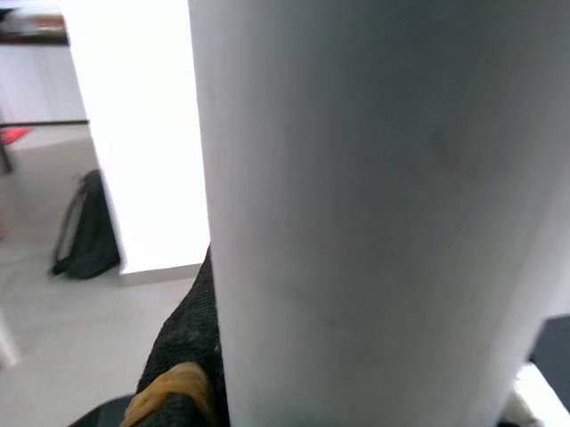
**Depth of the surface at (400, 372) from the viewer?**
approximately 6 cm

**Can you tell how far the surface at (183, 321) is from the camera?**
approximately 7 cm

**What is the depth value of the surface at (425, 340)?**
approximately 5 cm

